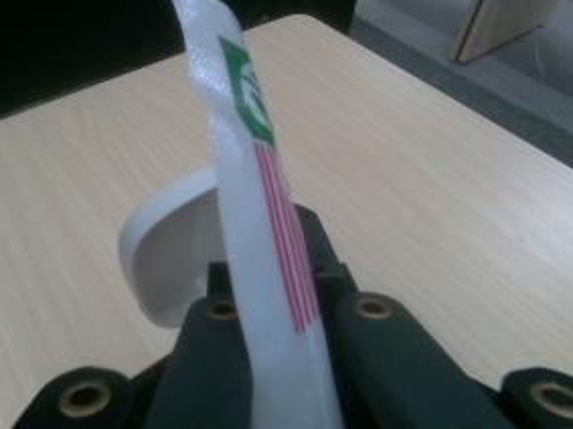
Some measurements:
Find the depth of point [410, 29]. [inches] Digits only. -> 75.5
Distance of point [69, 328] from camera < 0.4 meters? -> yes
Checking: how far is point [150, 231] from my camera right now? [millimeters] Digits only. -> 147
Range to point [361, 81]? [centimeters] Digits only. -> 51.5
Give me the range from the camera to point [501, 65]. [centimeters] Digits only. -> 178.2
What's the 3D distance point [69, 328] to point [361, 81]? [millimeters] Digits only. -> 399
